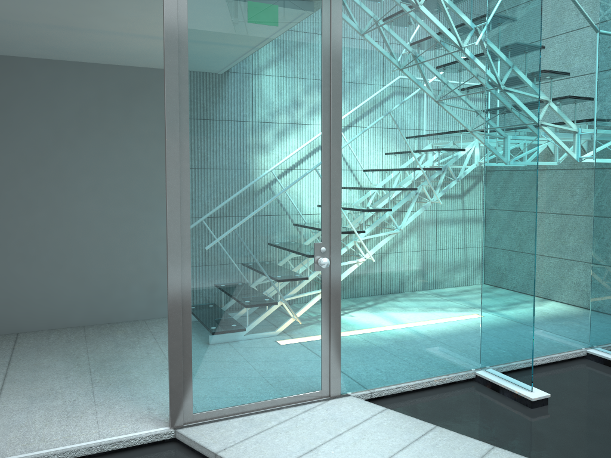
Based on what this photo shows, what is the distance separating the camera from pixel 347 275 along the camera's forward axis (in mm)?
2721

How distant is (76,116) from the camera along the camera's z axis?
3.96 m

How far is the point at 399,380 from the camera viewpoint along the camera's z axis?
2.89 metres

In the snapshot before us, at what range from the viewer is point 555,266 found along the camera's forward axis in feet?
11.0

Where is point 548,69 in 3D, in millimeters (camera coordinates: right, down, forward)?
(1482, -863, 3231)

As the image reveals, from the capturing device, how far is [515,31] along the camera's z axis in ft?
9.27

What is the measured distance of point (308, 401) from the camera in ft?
8.74

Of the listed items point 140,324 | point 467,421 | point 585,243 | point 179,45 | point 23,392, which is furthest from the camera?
point 140,324

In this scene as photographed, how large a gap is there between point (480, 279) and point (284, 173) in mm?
1377

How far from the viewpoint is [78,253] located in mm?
4016

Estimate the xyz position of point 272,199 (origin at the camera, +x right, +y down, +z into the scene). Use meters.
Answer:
(-0.16, -0.05, 2.53)

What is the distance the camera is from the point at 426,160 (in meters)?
2.89

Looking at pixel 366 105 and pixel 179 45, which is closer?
pixel 179 45

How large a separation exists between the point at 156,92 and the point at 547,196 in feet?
9.71

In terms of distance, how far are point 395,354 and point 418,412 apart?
0.32 metres

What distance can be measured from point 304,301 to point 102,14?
6.09ft

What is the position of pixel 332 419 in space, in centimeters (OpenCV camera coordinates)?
(13, 98, 247)

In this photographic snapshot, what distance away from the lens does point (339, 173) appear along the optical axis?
266 centimetres

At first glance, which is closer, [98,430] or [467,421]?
[98,430]

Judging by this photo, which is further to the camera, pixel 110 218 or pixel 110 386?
pixel 110 218

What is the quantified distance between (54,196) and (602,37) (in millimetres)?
3933

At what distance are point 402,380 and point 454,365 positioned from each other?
0.36 meters

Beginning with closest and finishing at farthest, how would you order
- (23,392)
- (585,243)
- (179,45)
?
1. (179,45)
2. (23,392)
3. (585,243)
